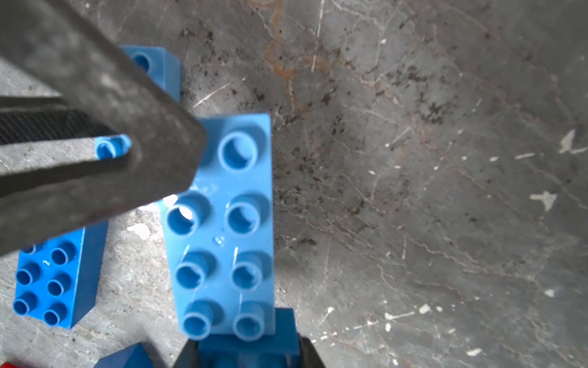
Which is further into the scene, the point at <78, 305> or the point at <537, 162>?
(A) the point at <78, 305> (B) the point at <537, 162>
B
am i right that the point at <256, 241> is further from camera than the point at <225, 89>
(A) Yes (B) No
B
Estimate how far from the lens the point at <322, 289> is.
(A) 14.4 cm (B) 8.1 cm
A
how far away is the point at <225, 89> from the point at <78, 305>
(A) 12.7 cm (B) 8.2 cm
A
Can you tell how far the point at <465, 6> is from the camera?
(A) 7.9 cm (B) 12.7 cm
B
